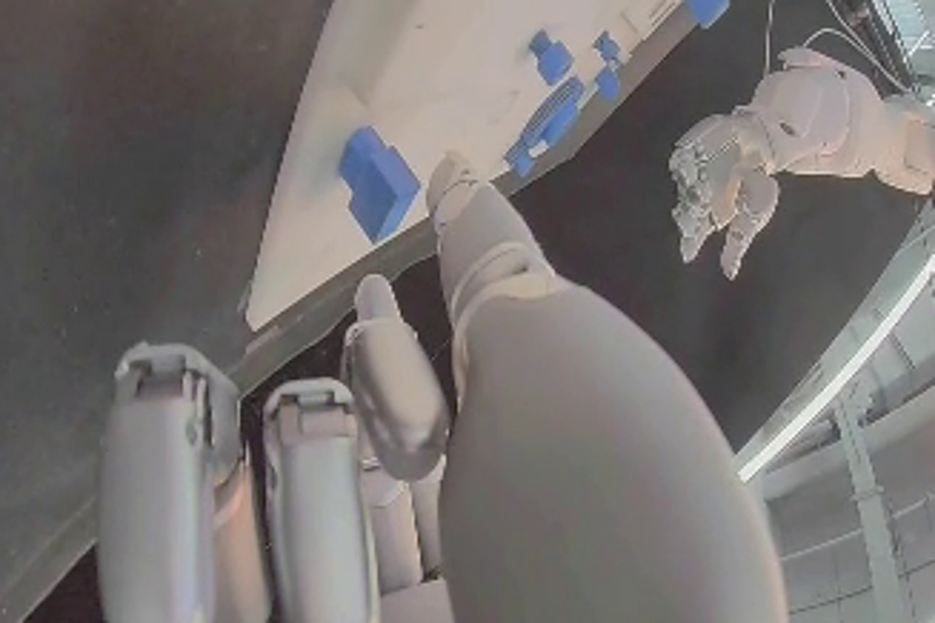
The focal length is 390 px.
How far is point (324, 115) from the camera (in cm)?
9.4
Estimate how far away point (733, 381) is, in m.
1.128
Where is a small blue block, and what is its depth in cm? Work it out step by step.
Pixel: (378, 178)
Opposite edges: (349, 200), (405, 160)
Apparent size = √((405 − 349)² + (200 − 160)²) = 69 px
Physical size ≈ 2.1 cm
Distance = focal length × physical size ÷ apparent size = 390 × 2.1 ÷ 69 = 11.9 cm
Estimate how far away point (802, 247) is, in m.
1.004
